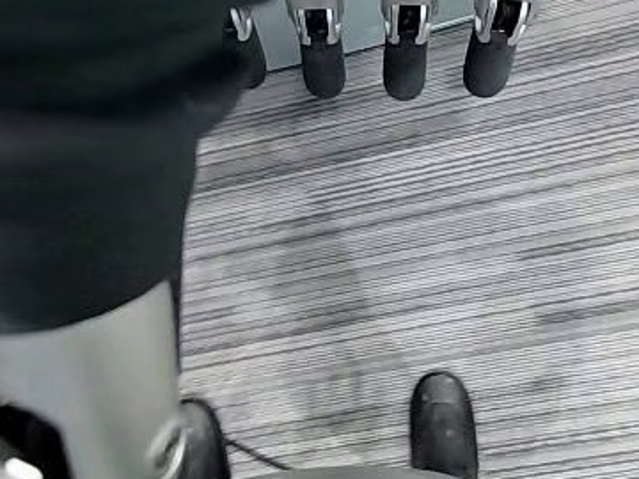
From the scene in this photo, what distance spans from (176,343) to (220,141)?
0.623 m

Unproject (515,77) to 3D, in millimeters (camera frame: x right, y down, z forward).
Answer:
(226, -187, 619)

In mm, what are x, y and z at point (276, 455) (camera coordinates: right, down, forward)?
(-45, 230, 623)

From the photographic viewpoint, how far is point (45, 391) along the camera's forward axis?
71 mm

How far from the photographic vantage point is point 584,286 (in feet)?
1.874

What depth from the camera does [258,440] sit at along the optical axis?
2.061 feet

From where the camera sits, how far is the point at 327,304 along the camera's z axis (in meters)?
0.633

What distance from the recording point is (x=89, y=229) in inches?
2.46

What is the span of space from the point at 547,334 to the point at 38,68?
1.957 ft

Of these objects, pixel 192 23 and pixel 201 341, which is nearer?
pixel 192 23

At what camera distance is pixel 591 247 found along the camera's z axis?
0.575m

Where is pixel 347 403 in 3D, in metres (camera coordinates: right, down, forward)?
(0.031, 0.175, 0.613)

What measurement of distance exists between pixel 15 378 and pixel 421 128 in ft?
1.977

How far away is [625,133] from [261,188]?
16.30 inches

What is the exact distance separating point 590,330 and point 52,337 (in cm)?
59.2

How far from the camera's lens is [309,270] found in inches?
25.29

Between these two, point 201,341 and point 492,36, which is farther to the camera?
point 201,341

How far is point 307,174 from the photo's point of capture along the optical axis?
656 millimetres

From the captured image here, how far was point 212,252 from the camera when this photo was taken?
67.0 cm

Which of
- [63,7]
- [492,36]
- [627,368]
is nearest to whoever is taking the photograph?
[63,7]

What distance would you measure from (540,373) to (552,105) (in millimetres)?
293

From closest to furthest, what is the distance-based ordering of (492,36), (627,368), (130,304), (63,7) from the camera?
1. (63,7)
2. (130,304)
3. (492,36)
4. (627,368)

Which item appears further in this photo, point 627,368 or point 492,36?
point 627,368
